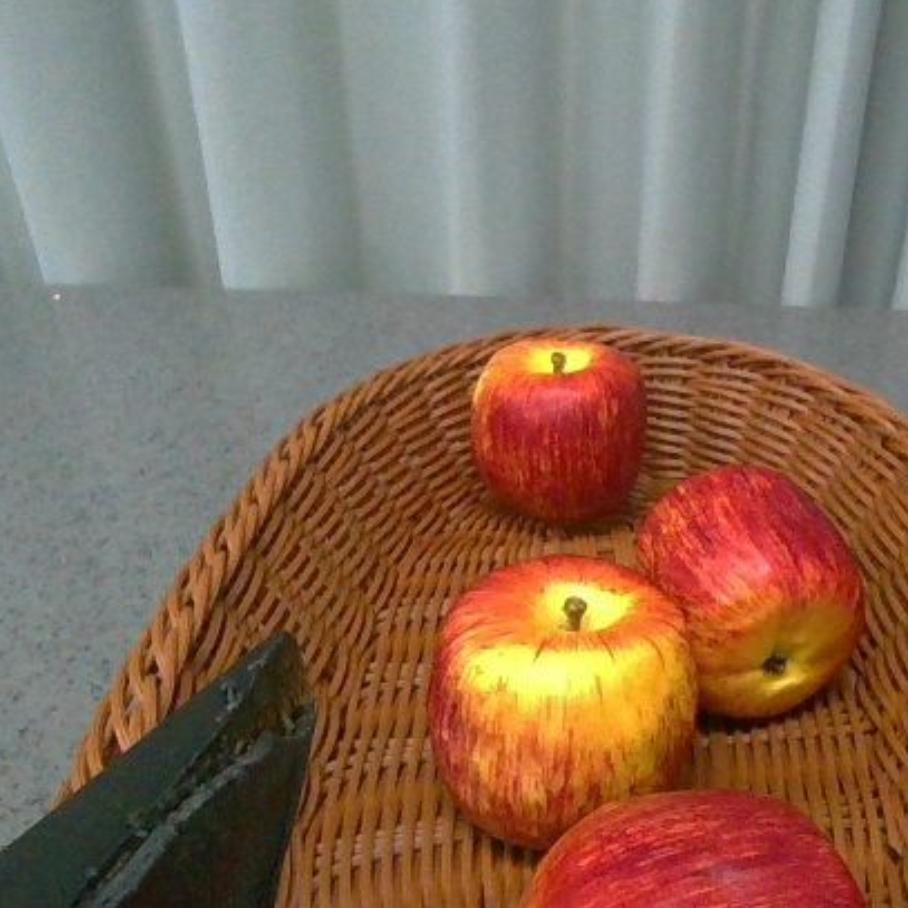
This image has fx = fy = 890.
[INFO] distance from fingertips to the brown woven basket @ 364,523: 24.6 cm
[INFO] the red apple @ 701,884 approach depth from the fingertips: 2.0 cm
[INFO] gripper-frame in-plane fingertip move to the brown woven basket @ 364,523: Left 9.0 cm and down 11.7 cm
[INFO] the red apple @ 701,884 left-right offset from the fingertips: Right 1.2 cm
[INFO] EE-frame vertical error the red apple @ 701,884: Down 7.3 cm
